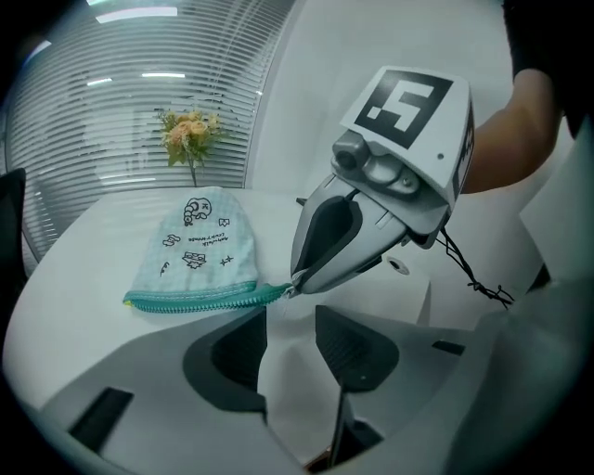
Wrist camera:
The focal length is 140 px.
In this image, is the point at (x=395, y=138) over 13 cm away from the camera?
No
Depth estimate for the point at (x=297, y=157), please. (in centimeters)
57 cm, roughly.
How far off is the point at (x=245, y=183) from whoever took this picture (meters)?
Close to 0.52 m.
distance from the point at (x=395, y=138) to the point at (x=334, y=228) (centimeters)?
My estimate is 10 cm.
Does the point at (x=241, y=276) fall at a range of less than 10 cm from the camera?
No
